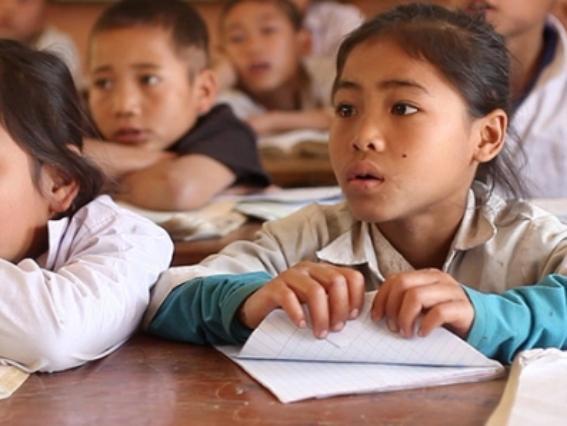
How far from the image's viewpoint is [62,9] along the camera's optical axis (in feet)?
19.5

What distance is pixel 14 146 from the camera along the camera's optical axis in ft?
4.43

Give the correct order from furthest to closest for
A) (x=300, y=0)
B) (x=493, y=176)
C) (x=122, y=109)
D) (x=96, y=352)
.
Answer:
1. (x=300, y=0)
2. (x=122, y=109)
3. (x=493, y=176)
4. (x=96, y=352)

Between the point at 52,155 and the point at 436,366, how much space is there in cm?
57

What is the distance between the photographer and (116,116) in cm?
244

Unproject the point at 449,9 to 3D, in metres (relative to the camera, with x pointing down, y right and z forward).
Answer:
(-0.26, 0.21, 1.46)

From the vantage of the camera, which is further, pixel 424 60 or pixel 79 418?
pixel 424 60

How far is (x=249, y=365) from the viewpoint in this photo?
3.74ft

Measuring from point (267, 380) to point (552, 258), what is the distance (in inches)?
16.9

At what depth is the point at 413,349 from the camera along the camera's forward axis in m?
1.10

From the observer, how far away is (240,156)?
234 centimetres

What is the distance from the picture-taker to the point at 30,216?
1.37 meters

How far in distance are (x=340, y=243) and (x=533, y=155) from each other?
1.12m

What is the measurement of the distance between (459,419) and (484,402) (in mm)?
56

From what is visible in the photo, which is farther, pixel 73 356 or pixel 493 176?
pixel 493 176

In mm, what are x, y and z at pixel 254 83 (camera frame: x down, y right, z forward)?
(-420, -93, 3635)

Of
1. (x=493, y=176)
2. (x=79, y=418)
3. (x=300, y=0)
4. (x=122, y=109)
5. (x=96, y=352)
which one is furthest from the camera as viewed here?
(x=300, y=0)

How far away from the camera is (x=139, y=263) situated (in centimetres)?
129

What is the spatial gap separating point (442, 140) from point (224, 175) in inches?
38.4

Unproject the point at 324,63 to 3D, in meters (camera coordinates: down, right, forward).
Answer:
(-0.49, 0.14, 3.70)

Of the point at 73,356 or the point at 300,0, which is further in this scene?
the point at 300,0

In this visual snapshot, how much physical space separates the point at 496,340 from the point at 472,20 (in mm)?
512

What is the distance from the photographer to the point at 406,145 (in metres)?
1.33
